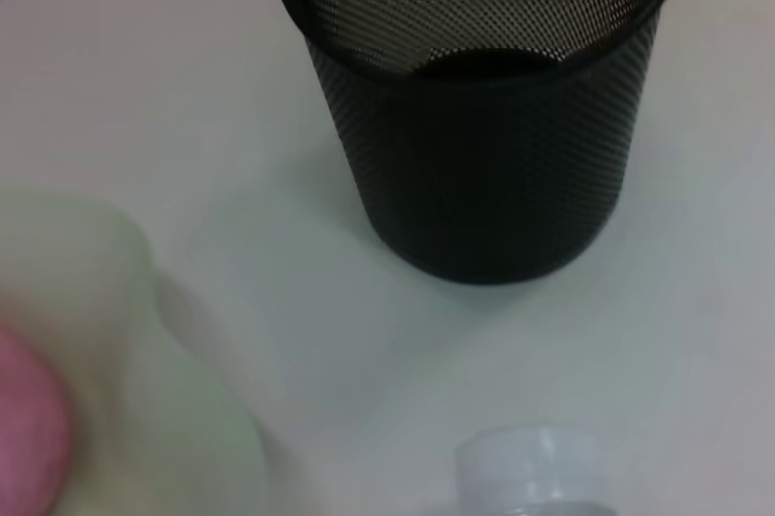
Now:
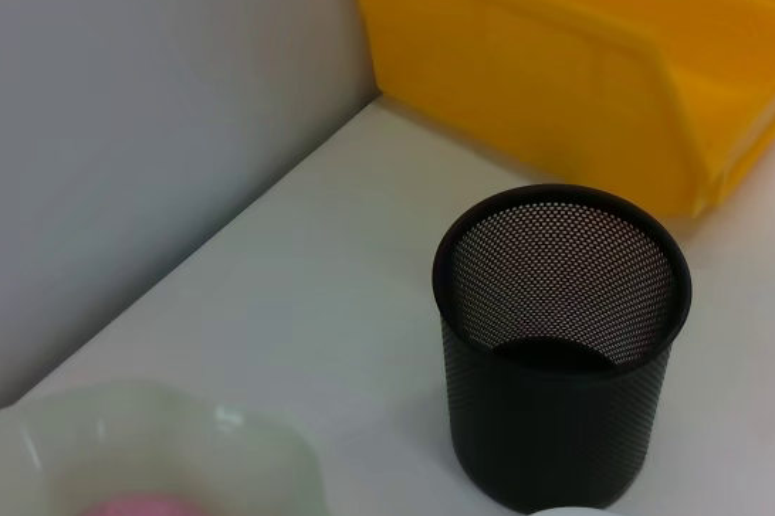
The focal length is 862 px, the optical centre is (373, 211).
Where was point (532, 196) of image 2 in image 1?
out of view
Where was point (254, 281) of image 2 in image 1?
[89, 17]
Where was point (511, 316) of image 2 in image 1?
[430, 22]
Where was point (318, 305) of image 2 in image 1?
[177, 41]
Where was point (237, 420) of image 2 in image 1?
[42, 202]
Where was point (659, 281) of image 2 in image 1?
out of view
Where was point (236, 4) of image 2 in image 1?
out of view
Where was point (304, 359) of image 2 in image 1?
[162, 114]
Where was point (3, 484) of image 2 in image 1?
out of view
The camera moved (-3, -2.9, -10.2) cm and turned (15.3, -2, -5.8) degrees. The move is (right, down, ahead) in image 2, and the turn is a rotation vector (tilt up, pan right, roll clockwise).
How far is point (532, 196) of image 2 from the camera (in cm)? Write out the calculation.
Same point in image 1: out of view, so can't triangulate
Depth ≈ 31.9 cm
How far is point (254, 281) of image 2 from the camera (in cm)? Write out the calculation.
Same point in image 1: (89, 17)
Lens distortion: small
Corrected for the turn = (89, 17) rotated by (-15.3, 2, 5.8) degrees = (138, 226)
Parallax in x = 138 - 254 = -116 px
Pixels from centre = 138 - 373 = -235 px
Depth = (focal length * move right - pixels from centre * move ahead) / parallax = (862 * (-3) - (-235) * (-10.2)) / (-116) = (-2586 - 2397) / (-116) = -4983 / (-116) = 43.0 cm
